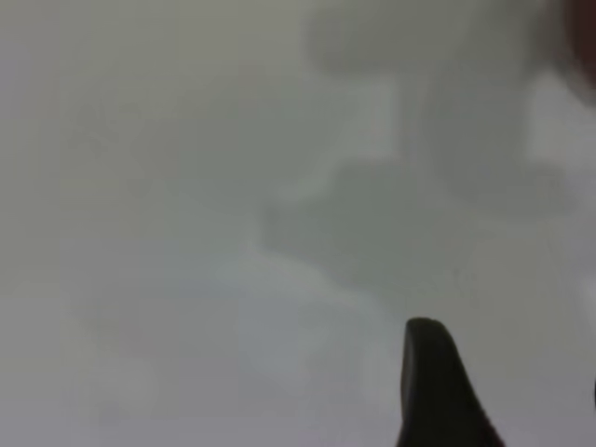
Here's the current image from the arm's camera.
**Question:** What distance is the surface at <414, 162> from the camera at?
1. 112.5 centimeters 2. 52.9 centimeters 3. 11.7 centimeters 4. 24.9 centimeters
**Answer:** 4.

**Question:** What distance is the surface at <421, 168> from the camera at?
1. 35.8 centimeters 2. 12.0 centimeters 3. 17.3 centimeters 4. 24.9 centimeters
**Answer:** 4.

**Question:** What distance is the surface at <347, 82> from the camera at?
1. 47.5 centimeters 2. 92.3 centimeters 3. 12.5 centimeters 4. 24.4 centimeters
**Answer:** 4.

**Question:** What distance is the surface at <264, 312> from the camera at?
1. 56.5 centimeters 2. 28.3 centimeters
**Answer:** 2.

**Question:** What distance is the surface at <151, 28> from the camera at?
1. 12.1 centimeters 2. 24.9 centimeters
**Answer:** 2.

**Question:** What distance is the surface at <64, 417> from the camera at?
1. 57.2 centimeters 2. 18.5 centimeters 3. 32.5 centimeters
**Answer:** 3.

